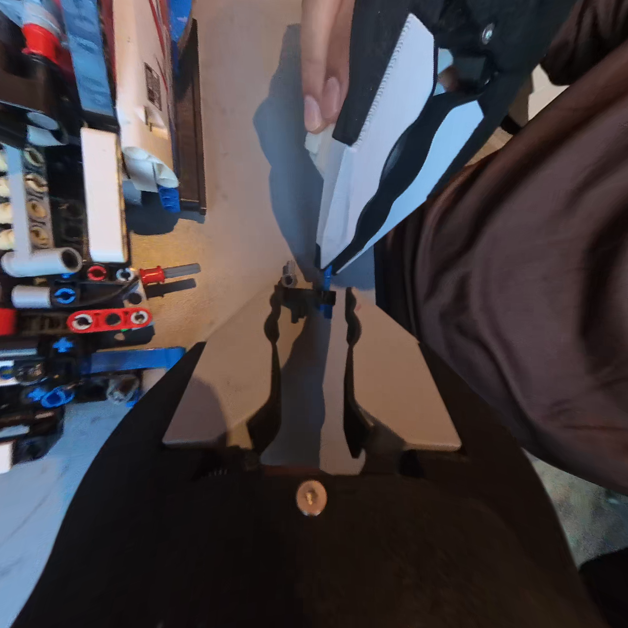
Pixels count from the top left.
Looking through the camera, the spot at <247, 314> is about 10.7 cm away.
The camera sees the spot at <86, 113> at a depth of 7.9 cm.
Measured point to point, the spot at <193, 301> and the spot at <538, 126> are 33.7 cm apart.
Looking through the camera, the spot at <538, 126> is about 24.5 cm away.
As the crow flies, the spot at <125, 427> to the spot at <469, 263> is 27.9 cm.
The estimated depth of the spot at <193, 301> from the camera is 13.2 cm.
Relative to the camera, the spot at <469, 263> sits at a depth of 25.0 cm.
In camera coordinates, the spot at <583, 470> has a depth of 23.5 cm.
